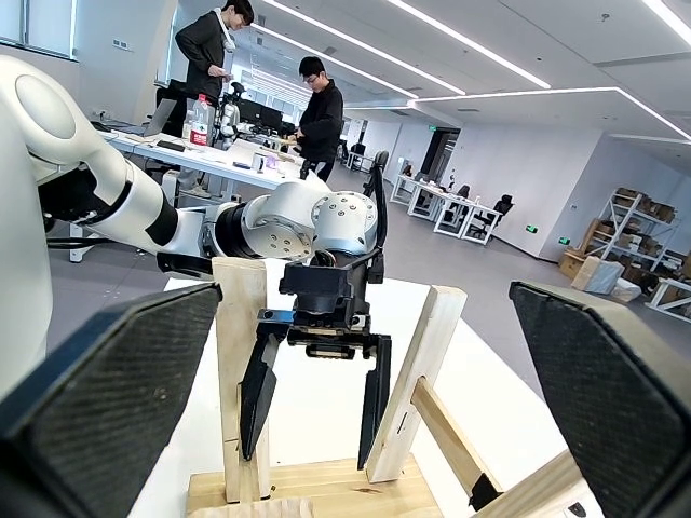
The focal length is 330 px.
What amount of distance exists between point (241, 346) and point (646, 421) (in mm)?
253

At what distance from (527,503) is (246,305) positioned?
0.238 metres

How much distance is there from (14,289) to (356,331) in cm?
25.1

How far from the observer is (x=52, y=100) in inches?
9.69

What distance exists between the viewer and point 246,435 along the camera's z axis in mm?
213

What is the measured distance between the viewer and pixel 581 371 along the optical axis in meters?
0.068

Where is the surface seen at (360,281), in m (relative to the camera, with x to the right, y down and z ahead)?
(0.001, 0.005, 0.269)

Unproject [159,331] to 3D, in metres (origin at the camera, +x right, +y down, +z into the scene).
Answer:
(-0.042, 0.012, 0.069)

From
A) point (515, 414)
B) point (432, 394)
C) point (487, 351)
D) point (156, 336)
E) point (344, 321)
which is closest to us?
point (156, 336)

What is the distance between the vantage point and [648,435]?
5.1cm

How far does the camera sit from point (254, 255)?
1.184ft

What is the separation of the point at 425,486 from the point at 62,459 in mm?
403

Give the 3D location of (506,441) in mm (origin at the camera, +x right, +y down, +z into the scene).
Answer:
(231, 262, 514)

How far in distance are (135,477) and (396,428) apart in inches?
12.50

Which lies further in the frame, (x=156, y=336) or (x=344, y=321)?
(x=344, y=321)

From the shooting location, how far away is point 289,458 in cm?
38.1

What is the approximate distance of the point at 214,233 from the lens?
1.224 feet

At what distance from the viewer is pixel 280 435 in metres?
0.405

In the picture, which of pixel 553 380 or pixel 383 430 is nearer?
pixel 553 380

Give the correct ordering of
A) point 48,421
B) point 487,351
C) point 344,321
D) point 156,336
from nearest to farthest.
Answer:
point 48,421 < point 156,336 < point 344,321 < point 487,351

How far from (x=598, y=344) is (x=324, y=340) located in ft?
0.688

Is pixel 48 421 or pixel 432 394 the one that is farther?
pixel 432 394

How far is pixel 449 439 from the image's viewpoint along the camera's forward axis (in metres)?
0.287
